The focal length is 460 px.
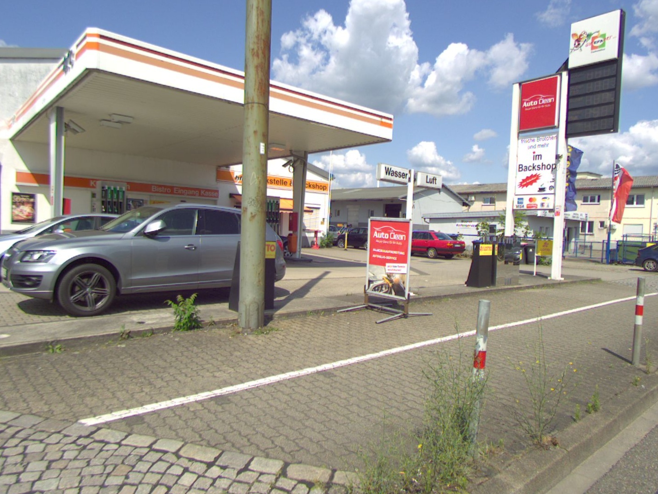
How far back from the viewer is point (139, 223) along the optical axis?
688 cm

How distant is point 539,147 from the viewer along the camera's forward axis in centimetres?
1442

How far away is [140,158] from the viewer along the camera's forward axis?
840 inches

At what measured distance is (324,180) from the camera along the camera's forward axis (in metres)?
29.0

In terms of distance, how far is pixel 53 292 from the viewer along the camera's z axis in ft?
19.8

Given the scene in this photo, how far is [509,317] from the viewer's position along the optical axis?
303 inches

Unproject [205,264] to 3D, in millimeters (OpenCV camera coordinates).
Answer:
(-2027, 285, 7507)

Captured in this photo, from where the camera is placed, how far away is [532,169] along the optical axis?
14623 mm

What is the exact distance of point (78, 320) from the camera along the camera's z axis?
553cm

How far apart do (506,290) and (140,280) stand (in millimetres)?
8280

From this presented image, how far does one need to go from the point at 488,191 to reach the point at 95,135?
2258 inches

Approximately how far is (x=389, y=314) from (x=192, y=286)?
10.5 ft

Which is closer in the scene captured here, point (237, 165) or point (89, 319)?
point (89, 319)

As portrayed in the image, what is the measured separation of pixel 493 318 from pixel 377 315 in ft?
6.51

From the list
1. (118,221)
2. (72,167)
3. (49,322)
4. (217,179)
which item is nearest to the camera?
(49,322)

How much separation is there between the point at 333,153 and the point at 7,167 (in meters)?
17.2

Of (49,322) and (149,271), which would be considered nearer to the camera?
(49,322)

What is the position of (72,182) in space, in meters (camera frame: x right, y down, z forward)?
(-10.99, -2.68, 19.39)

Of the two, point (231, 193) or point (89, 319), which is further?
point (231, 193)

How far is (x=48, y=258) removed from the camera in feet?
19.9

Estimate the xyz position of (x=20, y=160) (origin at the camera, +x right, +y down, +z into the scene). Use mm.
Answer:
(-12472, -3355, 18220)

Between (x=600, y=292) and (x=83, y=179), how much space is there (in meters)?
19.6

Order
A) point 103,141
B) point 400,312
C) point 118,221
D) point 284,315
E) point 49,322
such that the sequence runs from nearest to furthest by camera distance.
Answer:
point 49,322
point 284,315
point 400,312
point 118,221
point 103,141
